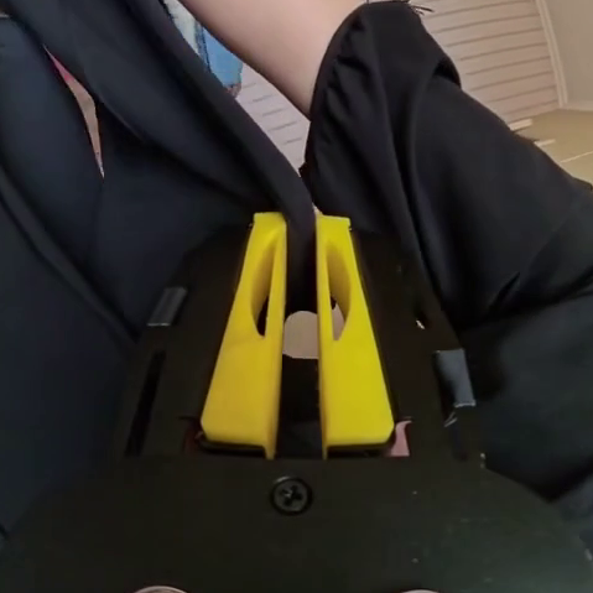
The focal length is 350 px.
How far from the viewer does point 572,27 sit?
1.581 meters

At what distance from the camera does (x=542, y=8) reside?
5.610ft

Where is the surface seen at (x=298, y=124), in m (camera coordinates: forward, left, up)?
(2.286, -0.013, 1.227)

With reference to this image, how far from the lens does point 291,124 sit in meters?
2.353

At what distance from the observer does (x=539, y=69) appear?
6.551ft

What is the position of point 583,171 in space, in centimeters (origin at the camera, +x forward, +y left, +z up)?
(107.6, -120.1, 45.8)

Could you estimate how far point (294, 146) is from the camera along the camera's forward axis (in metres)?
2.408

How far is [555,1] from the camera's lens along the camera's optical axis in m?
1.572

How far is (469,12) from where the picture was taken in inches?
71.56

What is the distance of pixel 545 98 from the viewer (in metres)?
2.110

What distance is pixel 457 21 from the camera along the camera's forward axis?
1865 millimetres
